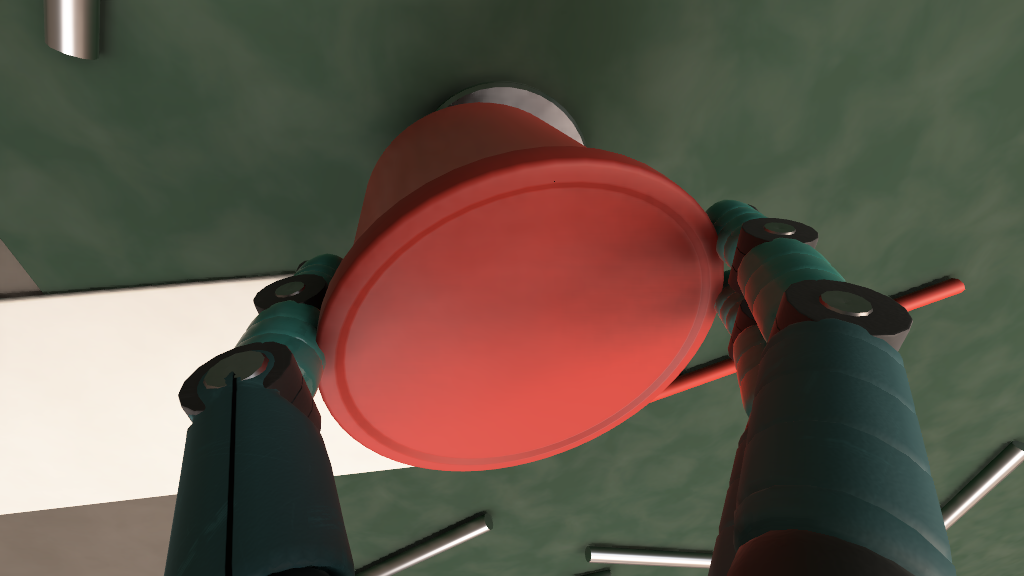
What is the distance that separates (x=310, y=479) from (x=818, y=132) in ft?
0.991

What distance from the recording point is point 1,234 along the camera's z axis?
22.2 centimetres

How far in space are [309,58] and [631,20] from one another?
15.9cm

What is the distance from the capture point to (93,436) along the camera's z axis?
0.977 feet

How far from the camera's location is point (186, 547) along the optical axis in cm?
5.1

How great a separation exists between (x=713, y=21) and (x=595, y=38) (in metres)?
0.061

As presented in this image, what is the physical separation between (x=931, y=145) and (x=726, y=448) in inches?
11.43

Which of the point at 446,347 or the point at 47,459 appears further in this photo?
the point at 47,459

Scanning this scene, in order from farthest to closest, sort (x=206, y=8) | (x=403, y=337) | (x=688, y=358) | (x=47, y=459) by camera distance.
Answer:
1. (x=47, y=459)
2. (x=206, y=8)
3. (x=688, y=358)
4. (x=403, y=337)

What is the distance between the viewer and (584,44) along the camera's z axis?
0.202 meters

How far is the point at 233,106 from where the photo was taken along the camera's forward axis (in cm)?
20.1

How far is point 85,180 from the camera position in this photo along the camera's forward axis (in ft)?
0.694

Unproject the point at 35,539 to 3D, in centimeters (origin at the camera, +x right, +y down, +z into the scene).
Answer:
(-43.3, 22.9, 36.4)

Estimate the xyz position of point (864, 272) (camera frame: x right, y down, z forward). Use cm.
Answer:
(26.1, -1.1, 29.6)

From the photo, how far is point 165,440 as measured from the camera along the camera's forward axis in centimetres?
30.7

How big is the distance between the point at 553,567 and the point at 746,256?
0.522 meters

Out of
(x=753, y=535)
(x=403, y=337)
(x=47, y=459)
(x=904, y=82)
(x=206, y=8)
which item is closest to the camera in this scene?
(x=753, y=535)

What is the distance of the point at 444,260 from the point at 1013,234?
43.1cm

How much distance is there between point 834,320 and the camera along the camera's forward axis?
0.064 metres

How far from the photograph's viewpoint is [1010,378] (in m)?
0.381

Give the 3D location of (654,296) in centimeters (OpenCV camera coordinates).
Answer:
(4.3, 0.3, 12.1)

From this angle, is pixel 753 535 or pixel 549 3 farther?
pixel 549 3
